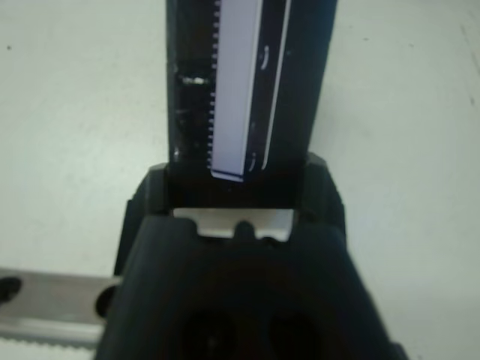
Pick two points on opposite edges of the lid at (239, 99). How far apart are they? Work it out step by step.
Physical size ~ 6.0 cm
Endpoints: (168, 99), (318, 99)
Size in pixels = 318 - 168 = 150 px
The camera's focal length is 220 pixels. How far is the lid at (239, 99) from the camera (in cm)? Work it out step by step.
Depth = focal length * physical size / size in pixels = 220 * 6.0 / 150 = 8.8 cm
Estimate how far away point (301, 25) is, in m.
0.086
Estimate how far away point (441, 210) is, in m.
0.137
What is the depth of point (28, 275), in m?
0.048
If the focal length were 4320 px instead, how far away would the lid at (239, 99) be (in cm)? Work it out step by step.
Depth = focal length * physical size / size in pixels = 4320 * 6.0 / 150 = 172.8 cm
